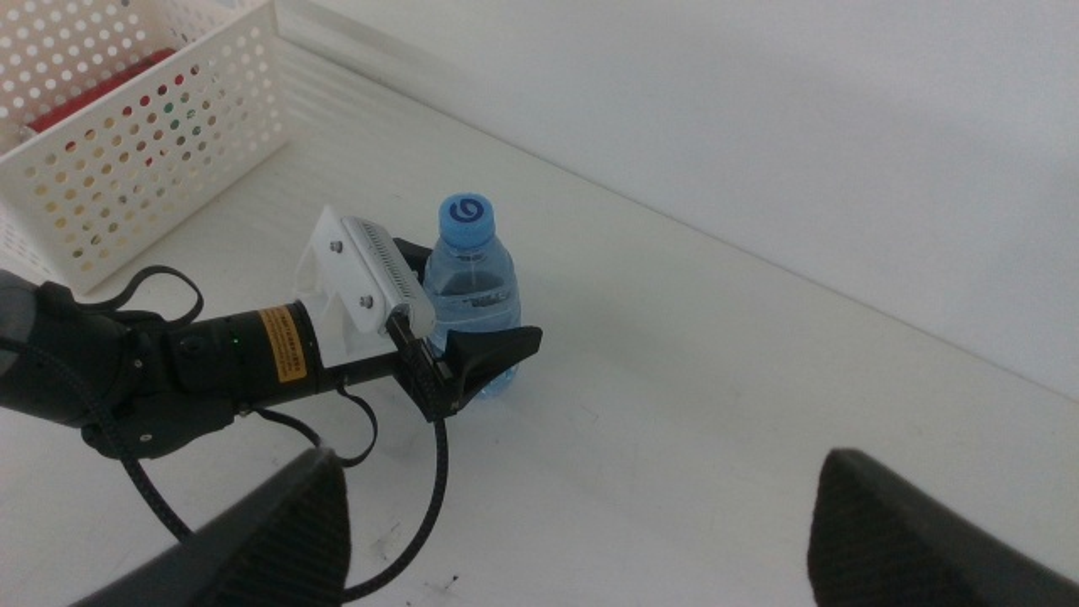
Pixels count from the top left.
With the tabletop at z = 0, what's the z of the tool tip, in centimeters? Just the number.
37.2
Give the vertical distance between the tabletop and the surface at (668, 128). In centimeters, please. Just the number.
9.0
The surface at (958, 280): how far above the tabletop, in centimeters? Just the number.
6.7
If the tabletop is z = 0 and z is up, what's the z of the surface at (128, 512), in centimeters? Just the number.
0.0
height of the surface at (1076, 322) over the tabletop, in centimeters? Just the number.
7.6
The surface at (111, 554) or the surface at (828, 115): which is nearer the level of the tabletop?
surface at (111, 554)
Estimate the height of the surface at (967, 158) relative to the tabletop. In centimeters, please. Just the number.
16.5
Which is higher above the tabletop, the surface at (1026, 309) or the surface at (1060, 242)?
surface at (1060, 242)
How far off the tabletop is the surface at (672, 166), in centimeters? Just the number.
5.5
